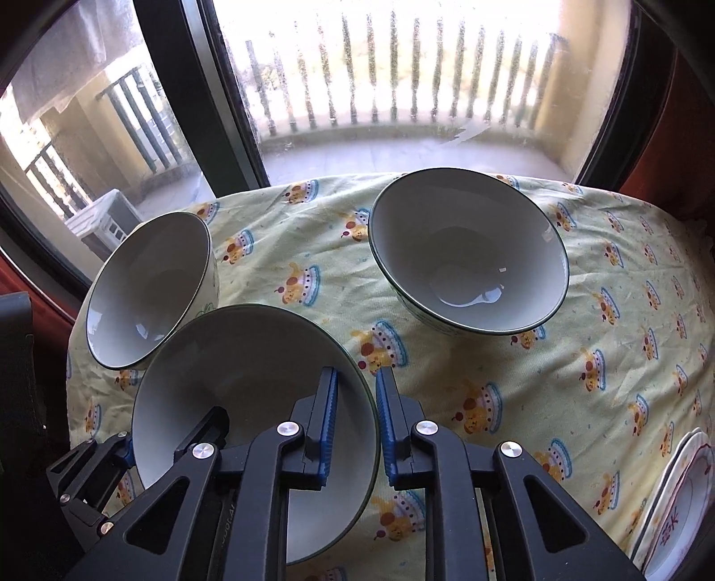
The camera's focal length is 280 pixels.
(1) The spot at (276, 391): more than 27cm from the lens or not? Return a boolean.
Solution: false
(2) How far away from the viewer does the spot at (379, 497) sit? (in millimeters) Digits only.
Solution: 139
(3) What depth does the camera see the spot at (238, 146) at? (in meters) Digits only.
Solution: 0.357
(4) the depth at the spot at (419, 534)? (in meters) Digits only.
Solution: 0.126
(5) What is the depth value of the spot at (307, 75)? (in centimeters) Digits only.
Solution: 30.7
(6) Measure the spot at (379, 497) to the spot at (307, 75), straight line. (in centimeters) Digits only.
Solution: 50.7
